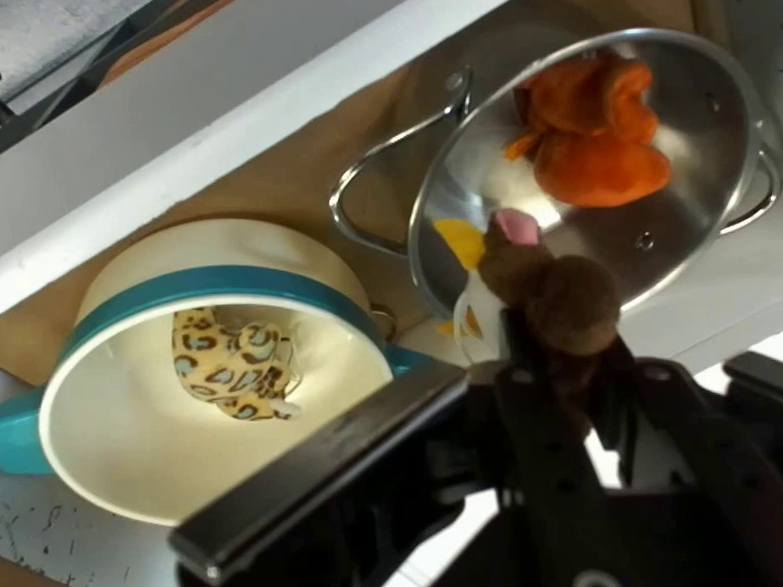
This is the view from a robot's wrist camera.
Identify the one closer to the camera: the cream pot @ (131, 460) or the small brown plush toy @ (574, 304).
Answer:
the small brown plush toy
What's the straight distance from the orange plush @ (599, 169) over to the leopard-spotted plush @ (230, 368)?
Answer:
about 15.9 cm
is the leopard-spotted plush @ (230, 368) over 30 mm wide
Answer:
yes
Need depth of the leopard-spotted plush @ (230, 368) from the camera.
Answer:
about 24.4 cm
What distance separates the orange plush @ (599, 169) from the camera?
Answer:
about 21.5 cm
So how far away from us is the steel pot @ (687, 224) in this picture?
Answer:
about 24.3 cm
